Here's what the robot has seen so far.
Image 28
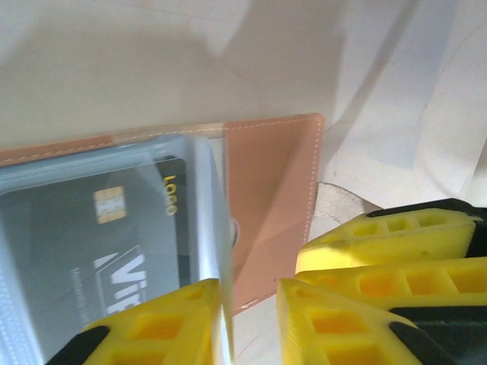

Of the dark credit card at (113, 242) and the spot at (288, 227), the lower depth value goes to the dark credit card at (113, 242).
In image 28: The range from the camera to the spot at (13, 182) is 3.0in.
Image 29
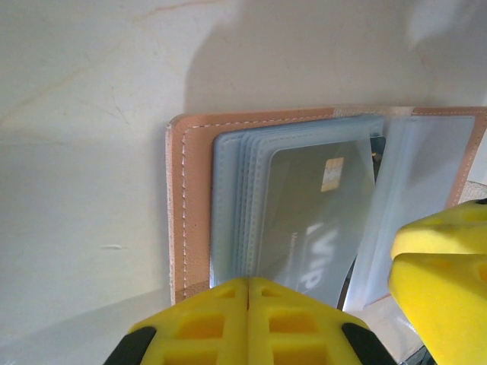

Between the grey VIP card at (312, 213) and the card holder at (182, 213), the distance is 1.7in.
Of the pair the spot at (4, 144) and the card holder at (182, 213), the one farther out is the card holder at (182, 213).
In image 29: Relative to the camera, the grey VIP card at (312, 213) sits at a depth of 3.8in.
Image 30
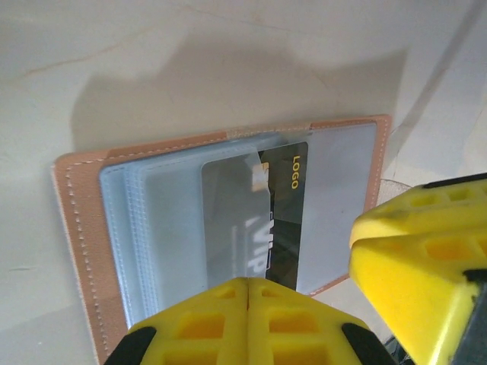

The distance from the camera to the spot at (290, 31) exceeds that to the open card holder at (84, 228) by 1.1in.
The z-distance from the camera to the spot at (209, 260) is 4.6in.
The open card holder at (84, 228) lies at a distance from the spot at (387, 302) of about 3.8in.
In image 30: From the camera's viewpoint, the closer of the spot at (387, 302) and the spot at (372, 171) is the spot at (387, 302).
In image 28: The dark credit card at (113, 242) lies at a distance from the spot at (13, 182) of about 1.3in.
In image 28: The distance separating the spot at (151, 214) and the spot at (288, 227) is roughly 3.7in.
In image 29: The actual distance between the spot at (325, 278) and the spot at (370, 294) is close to 2.2in.
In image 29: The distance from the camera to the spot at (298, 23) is 3.3in.
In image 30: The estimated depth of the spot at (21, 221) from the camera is 3.4in.
